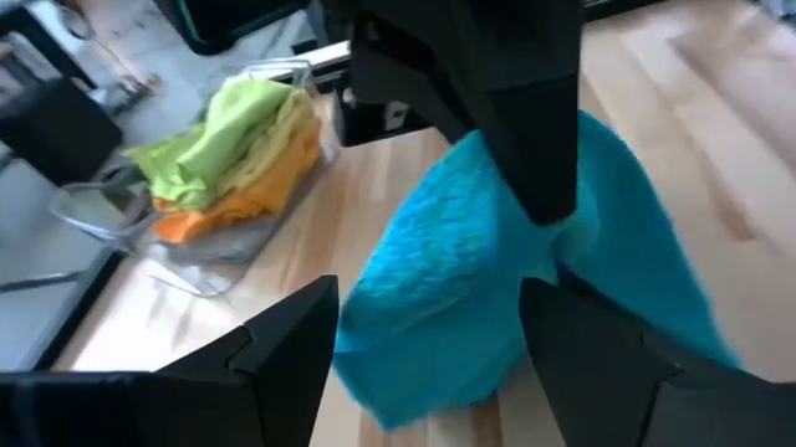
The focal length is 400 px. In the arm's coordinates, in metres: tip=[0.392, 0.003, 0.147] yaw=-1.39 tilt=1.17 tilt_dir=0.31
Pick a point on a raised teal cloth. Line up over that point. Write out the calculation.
Raised teal cloth: pixel (449, 286)
Going straight down, the gripper lands at: (437, 297)
Offset right in the picture ≈ 0.006 m
Offset up in the picture ≈ -0.008 m (as if seen from straight overhead; perspective puts the point's pixel above the landing spot)
Picture right, in the arm's axes = (cos(yaw), sin(yaw)) = (cos(-1.39), sin(-1.39)) = (0.180, -0.984)
Picture up, in the arm's axes = (-sin(yaw), cos(yaw)) = (0.984, 0.180)
Move = offset right × picture right + offset up × picture up = 0.006 × (0.180, -0.984) + (-0.008) × (0.984, 0.180) = (-0.007, -0.007) m
Goal = tip + move = (0.392, 0.003) + (-0.007, -0.007) = (0.385, -0.004) m
Distance to move = √((-0.007)² + (-0.007)²) = 0.010 m
Lined up before the move (within 0.02 m)? 0.010 < 0.02, so yes
